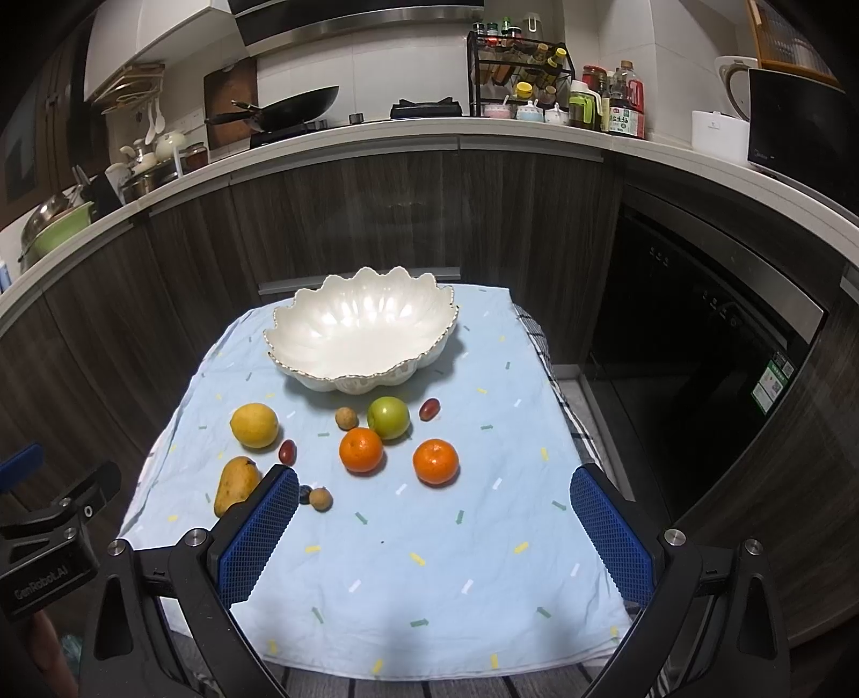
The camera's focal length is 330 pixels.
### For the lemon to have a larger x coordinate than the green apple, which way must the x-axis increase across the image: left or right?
left

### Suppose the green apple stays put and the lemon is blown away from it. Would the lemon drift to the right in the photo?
no

